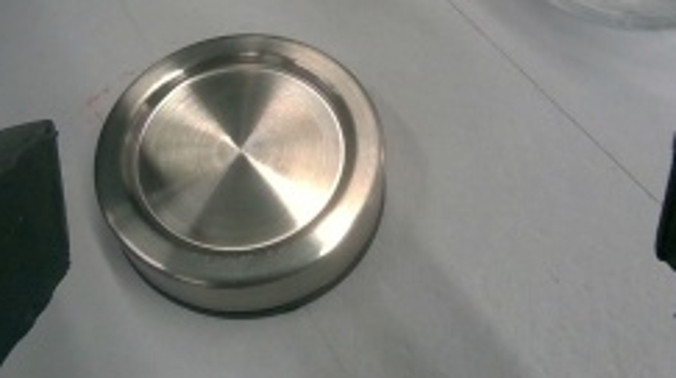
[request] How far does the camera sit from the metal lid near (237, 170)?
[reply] 15 cm
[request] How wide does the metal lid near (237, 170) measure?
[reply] 7 cm
